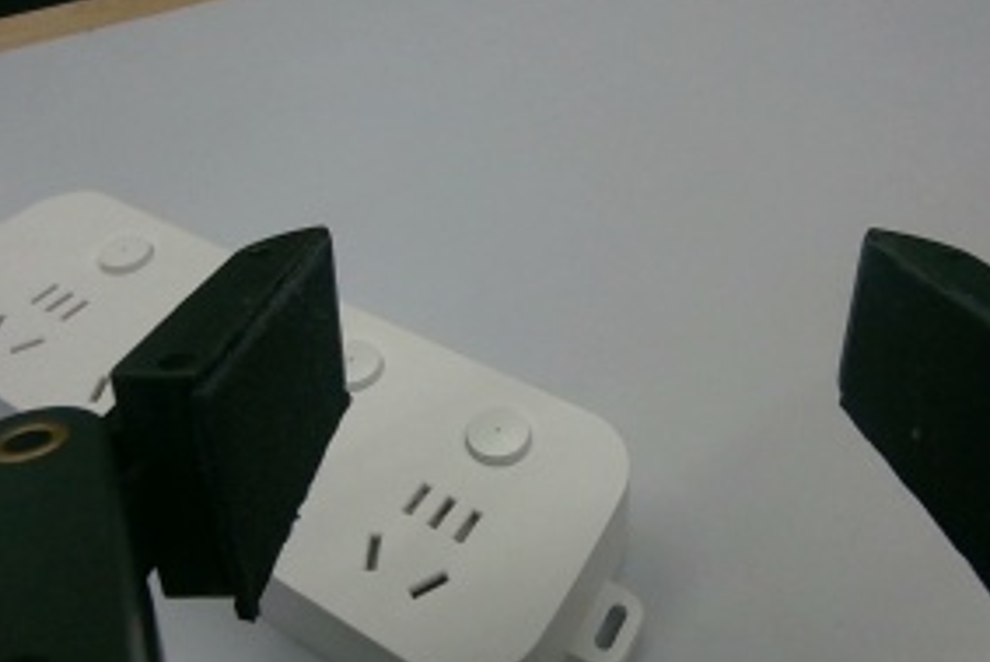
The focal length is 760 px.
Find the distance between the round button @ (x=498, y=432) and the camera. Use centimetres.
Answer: 17.1 centimetres
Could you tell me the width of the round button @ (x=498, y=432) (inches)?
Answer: 0.5 inches
